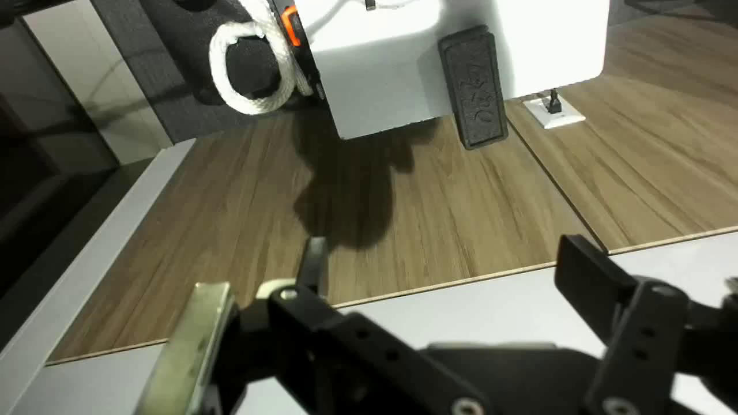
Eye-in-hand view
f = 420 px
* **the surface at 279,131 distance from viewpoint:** 1.349 meters
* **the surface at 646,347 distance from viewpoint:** 0.088 meters
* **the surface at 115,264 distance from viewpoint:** 0.984 meters
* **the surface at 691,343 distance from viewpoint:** 0.113 meters
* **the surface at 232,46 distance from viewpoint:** 0.491 meters
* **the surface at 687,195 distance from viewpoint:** 0.652 meters
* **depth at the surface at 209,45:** 0.488 meters
